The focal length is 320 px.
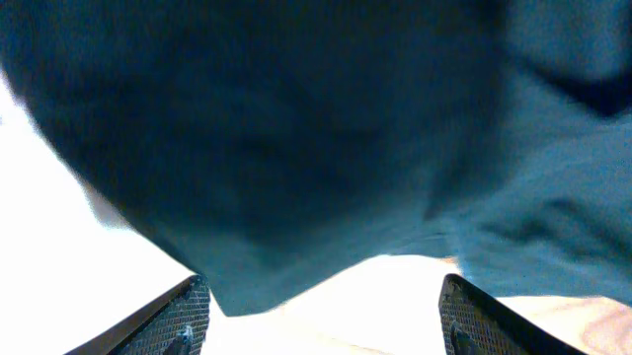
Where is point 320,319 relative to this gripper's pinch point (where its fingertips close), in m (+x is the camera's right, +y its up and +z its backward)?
(0.002, -0.030, -0.048)

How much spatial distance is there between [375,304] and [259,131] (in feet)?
0.342

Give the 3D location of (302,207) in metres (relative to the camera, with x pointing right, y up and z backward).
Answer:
(-0.005, -0.010, -0.108)

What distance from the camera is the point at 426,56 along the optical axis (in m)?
0.097

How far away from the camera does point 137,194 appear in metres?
0.089

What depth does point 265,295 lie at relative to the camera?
0.124 meters

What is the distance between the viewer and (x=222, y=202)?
98mm

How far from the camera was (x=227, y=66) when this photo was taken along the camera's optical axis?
82 millimetres

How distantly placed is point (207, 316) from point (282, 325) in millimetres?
48

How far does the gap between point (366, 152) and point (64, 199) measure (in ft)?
0.285

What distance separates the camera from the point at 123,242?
0.307 ft

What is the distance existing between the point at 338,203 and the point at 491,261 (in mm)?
106

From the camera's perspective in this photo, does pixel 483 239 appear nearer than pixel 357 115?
No

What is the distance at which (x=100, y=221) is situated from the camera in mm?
88

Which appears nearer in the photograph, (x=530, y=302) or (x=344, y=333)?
(x=344, y=333)

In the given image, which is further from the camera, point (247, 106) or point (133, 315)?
point (247, 106)

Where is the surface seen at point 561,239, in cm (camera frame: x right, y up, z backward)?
(13.5, -3.4, -17.7)

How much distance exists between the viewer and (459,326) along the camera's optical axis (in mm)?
84

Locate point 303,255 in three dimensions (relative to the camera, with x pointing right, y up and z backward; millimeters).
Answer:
(-6, -29, -119)

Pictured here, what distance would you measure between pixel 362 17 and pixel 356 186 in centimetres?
5.3

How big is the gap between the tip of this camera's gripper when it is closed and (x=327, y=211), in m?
0.028

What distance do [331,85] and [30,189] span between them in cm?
8.2

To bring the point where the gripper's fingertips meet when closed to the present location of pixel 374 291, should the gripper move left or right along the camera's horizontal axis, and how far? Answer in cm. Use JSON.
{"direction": "right", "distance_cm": 2.7}

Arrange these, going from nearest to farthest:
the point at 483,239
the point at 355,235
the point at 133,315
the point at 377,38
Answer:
the point at 133,315 → the point at 377,38 → the point at 355,235 → the point at 483,239

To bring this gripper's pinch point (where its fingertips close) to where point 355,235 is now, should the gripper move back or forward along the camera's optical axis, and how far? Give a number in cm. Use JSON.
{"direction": "forward", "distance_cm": 2.7}

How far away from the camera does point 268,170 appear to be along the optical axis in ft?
0.327

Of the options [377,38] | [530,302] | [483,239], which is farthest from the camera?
[530,302]
